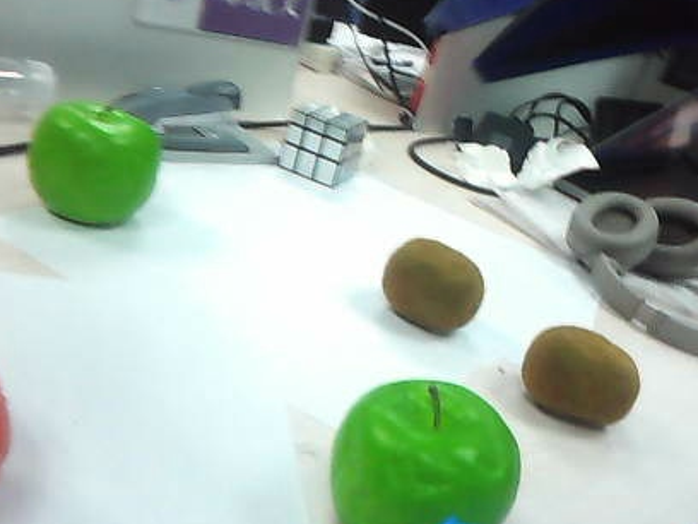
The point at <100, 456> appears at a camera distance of 34.6 centimeters.
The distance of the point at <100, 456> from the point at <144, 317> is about 11.9 centimeters.
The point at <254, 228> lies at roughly 59.8 centimeters from the camera.
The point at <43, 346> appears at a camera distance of 40.5 centimeters.
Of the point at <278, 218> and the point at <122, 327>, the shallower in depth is the point at <122, 327>.
